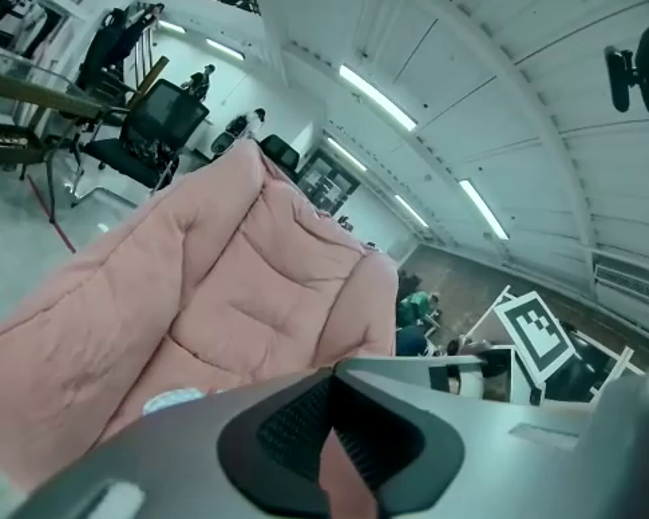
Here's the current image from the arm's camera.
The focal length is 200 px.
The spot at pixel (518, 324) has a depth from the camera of 0.11m.
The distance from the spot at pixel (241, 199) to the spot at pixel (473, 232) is 4.77m.
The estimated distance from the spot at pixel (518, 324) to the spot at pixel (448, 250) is 5.60m.
